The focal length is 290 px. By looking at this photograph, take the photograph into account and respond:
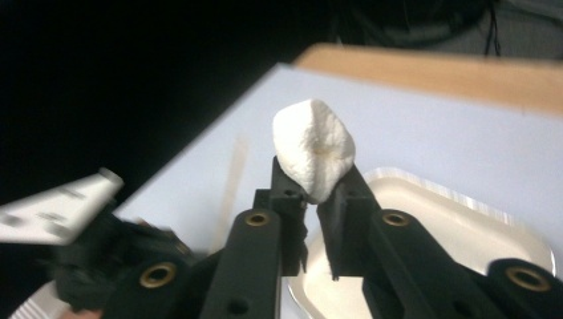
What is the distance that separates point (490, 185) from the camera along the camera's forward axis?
0.248 m

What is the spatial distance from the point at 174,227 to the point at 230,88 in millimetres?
881

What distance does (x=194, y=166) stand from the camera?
0.472 m

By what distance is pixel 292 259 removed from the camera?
0.083m

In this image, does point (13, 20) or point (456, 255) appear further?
point (13, 20)

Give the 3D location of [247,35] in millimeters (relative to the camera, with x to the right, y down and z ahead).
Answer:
(-137, -510, 1184)

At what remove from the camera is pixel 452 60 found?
0.402 metres

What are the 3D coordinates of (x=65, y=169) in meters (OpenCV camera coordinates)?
(-0.684, 0.033, 0.909)

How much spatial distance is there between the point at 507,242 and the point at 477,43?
1473 millimetres

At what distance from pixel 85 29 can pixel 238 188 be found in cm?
81.4

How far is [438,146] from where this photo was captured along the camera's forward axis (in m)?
0.297

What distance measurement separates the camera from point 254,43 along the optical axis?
1212 millimetres

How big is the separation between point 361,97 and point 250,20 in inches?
37.23

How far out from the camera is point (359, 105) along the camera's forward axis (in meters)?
0.392

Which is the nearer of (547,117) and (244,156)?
(547,117)

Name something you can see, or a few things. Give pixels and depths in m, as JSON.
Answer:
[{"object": "marshmallow", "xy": [314, 146], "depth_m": 0.088}]

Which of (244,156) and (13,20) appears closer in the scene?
(244,156)

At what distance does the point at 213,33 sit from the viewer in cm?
109.0
